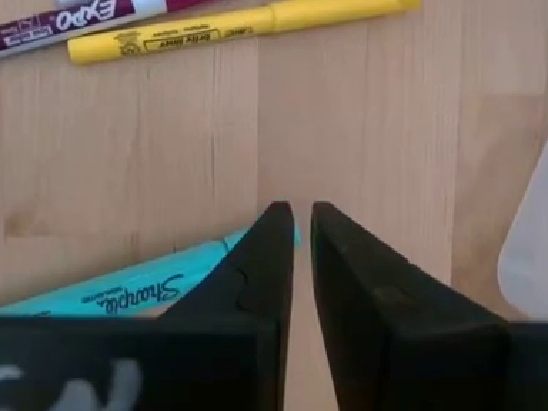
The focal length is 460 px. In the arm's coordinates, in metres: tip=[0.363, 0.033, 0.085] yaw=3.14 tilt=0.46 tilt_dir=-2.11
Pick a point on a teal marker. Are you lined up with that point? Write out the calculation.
Teal marker: pixel (109, 296)
Spot straight below the gripper: (237, 209)
Gap right in the image: about -0.047 m
Gap up in the image: about -0.027 m
Image right, in the arm's axes = (cos(yaw), sin(yaw)) = (cos(3.14), sin(3.14)) = (-1.000, 0.002)
Image up, in the arm's axes = (-sin(yaw), cos(yaw)) = (-0.002, -1.000)
Move = gap right * image right + gap up * image up = -0.047 * (-1.000, 0.002) + (-0.027) * (-0.002, -1.000) = (0.047, 0.027) m
New position = tip + move = (0.363, 0.033) + (0.047, 0.027) = (0.410, 0.060) m
Length of the move = sqrt(0.047^2 + 0.027^2) = 0.054 m
Lined up (within 0.02 m)? 0.054 >= 0.02, so no
